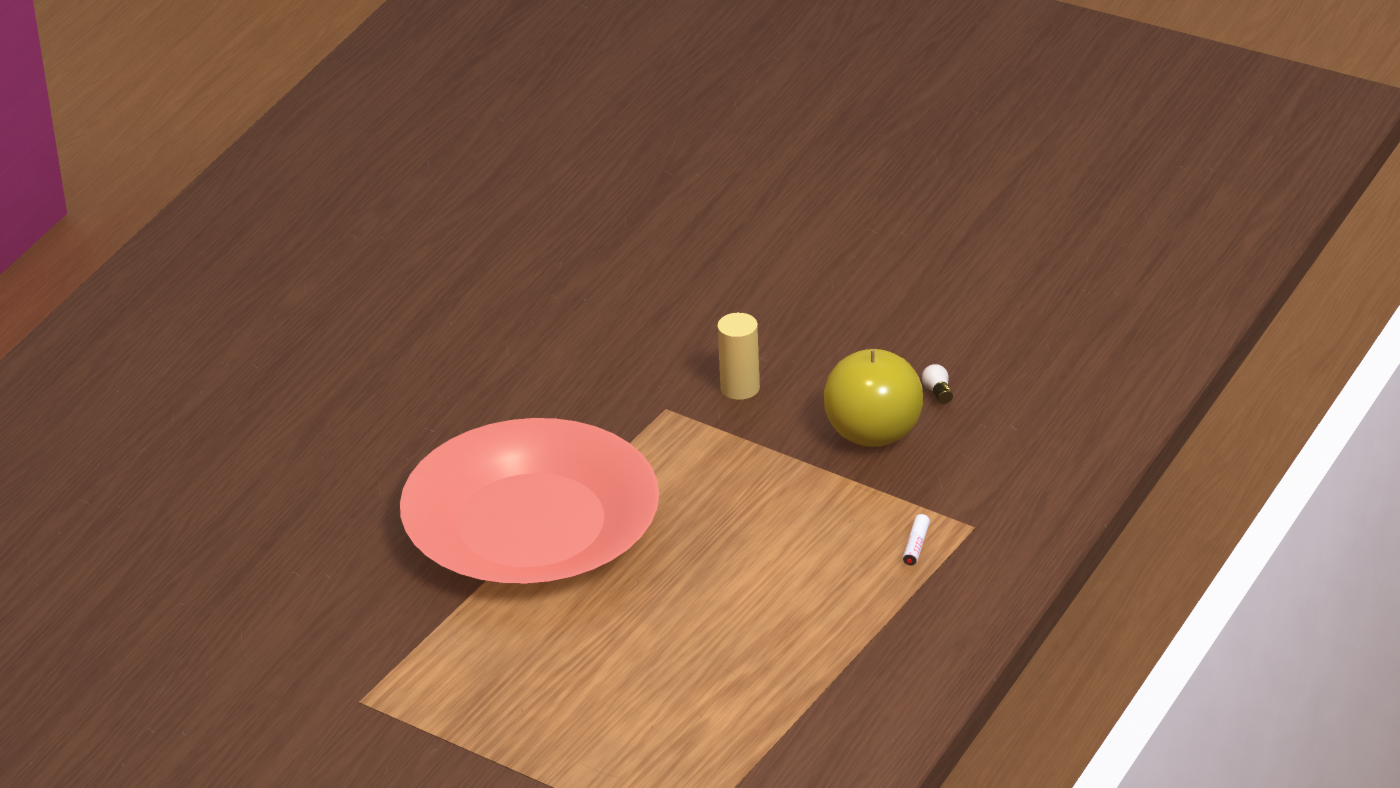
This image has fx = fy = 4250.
[request] From the camera, how far is the battery near (x=916, y=540)? In m, please.
[reply] approximately 2.92 m
[request] For the log: distance between the battery near (x=916, y=540) and the plate near (x=529, y=500)? In m, please.
[reply] approximately 0.28 m
[request] need distance the bulb near (x=937, y=382) to the cylinder near (x=738, y=355)
In m, please.
[reply] approximately 0.14 m
[request] From the camera, how far is the cylinder near (x=738, y=355)? In m, please.
[reply] approximately 3.04 m
